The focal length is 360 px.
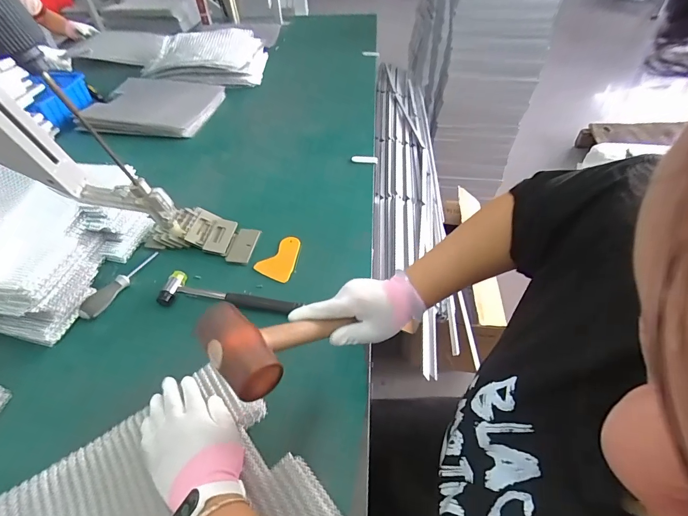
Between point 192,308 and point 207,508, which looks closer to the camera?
point 207,508

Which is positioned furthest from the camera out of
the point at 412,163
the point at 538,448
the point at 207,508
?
the point at 412,163

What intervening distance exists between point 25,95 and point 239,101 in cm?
55.4

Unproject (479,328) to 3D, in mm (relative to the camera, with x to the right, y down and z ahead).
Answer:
(330, 172, 880)

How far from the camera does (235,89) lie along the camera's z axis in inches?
46.61

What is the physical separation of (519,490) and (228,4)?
1897 mm

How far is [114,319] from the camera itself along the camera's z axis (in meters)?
0.586

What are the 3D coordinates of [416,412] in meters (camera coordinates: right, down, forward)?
(0.126, 0.269, 0.628)

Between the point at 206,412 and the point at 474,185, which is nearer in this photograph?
the point at 206,412

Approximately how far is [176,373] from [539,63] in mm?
1491

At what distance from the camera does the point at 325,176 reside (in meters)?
0.802

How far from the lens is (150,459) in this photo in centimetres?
42.5

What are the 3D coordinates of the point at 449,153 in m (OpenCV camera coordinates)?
(0.464, -0.460, 1.597)

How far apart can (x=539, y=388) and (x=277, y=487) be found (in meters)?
0.310

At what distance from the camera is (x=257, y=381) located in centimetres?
32.2

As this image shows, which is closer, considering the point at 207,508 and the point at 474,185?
the point at 207,508

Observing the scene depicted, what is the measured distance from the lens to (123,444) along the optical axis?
0.451 m

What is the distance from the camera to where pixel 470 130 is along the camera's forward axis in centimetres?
150.3

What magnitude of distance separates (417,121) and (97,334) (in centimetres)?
109.0

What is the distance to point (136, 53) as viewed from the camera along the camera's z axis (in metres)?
1.387

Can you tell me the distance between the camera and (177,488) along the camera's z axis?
38.9 cm

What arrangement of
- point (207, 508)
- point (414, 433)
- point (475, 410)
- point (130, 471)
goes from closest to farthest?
1. point (475, 410)
2. point (207, 508)
3. point (130, 471)
4. point (414, 433)

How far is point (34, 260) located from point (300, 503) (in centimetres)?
58.3
